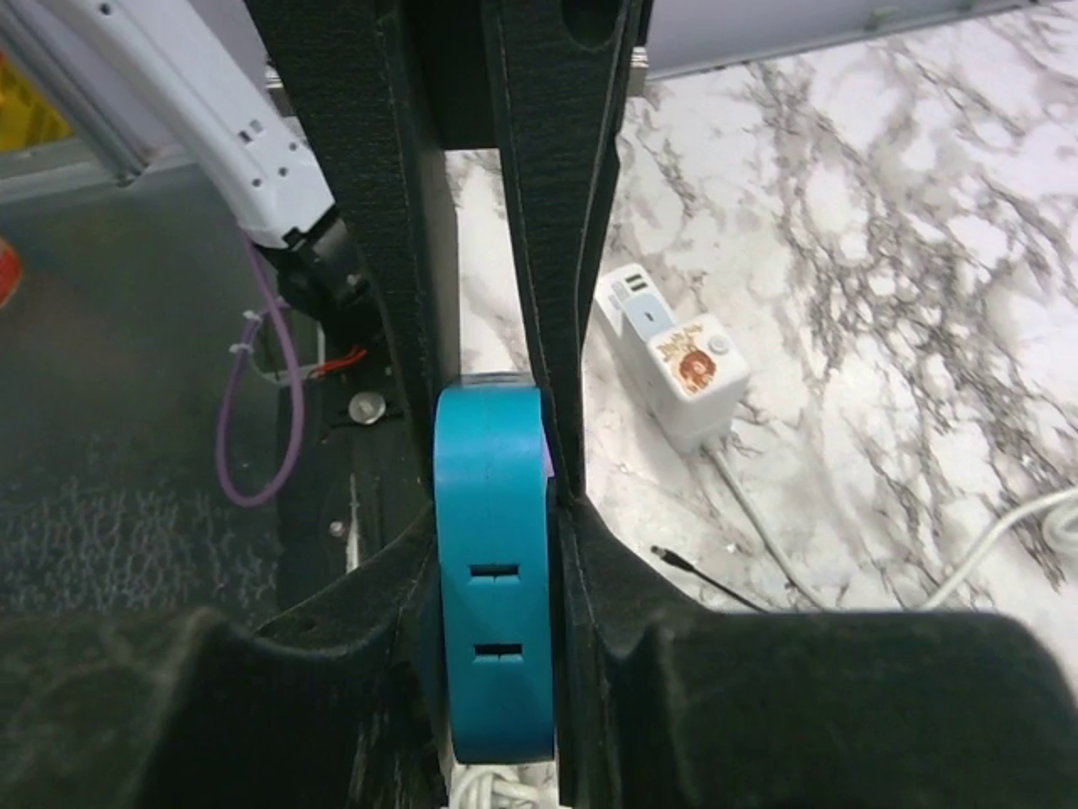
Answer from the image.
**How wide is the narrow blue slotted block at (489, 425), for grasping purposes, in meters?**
Approximately 0.016 meters.

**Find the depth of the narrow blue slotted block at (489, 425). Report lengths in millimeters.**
102 millimeters.

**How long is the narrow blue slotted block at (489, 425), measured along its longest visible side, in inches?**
around 2.4 inches

